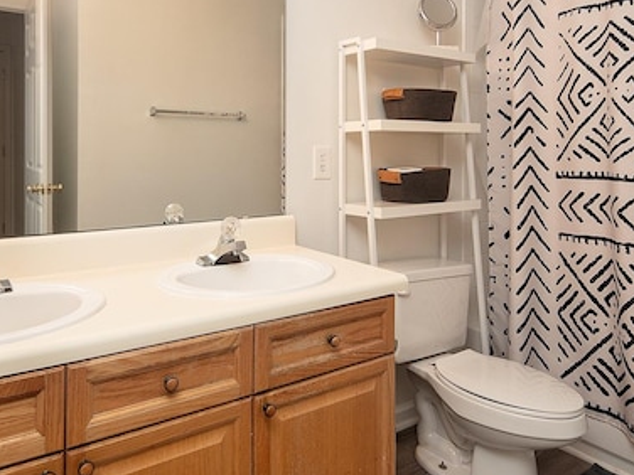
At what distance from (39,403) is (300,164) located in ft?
4.19

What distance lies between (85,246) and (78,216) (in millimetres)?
95

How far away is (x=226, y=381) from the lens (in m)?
1.18

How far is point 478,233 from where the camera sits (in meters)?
2.28

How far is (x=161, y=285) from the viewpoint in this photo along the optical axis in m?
1.33

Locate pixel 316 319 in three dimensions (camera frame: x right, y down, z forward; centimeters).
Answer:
(-1, 20, 132)

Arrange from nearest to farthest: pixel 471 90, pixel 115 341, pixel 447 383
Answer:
pixel 115 341
pixel 447 383
pixel 471 90

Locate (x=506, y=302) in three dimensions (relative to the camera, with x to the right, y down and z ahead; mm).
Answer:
(820, 280, 2397)

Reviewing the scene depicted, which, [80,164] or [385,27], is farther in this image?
[385,27]

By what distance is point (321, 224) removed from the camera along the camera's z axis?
2.06 m

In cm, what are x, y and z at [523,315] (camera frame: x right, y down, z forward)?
(86, 33, 232)

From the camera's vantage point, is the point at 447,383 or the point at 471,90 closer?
the point at 447,383

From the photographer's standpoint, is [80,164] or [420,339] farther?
[420,339]

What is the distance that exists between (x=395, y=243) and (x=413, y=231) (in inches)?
4.9

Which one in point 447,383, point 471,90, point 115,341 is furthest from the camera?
point 471,90

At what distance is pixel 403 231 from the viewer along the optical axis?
7.64 ft

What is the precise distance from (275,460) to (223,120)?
1.09 meters

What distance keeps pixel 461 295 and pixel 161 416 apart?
4.65ft

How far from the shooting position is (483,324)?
7.63 feet

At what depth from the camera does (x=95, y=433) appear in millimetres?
997

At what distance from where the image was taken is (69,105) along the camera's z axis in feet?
4.96

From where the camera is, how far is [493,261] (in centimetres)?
245

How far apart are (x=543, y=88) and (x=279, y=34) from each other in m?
1.09
